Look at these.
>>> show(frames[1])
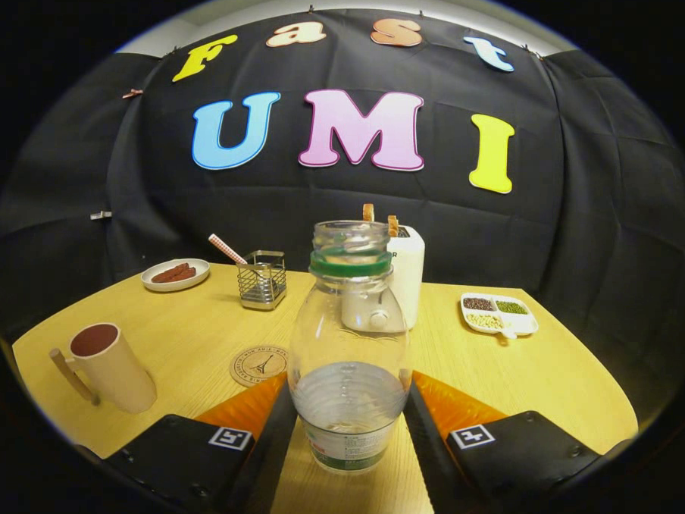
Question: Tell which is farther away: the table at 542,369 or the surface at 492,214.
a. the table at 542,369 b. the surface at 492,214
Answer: b

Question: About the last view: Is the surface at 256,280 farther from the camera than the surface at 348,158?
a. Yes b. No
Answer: b

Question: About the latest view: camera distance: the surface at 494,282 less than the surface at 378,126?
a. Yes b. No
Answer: b

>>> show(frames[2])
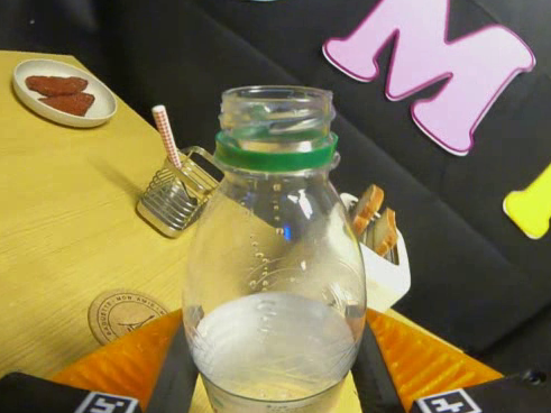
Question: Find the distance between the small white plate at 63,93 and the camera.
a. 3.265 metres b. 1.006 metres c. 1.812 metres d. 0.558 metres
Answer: d

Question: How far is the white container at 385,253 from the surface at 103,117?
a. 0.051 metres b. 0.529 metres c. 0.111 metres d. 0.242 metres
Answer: b

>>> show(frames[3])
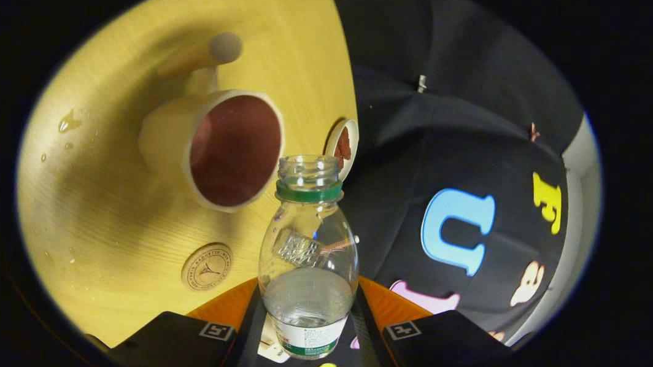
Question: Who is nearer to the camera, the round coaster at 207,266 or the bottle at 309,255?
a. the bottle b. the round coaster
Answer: a

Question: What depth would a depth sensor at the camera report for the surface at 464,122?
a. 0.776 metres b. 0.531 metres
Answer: a

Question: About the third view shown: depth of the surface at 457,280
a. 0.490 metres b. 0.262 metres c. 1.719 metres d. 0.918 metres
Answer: a

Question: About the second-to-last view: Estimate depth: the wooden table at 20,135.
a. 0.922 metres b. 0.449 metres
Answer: b

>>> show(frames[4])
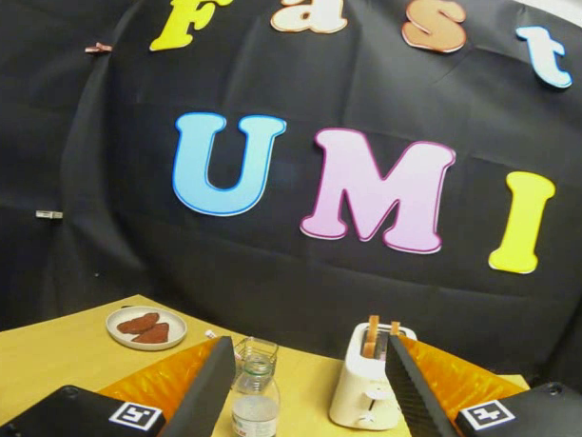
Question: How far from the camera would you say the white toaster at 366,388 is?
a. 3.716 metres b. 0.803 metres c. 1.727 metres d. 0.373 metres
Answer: d

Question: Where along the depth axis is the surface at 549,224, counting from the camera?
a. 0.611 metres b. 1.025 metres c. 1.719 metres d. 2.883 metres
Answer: a

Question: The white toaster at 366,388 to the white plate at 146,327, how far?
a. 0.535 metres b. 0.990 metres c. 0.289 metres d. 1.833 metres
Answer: a

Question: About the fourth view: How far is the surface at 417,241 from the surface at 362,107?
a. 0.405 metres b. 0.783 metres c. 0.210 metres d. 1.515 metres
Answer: a

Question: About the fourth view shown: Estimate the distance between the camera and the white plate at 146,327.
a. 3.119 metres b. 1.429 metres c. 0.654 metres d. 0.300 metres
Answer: c

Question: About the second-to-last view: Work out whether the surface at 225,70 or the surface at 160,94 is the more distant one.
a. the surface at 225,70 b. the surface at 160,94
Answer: a

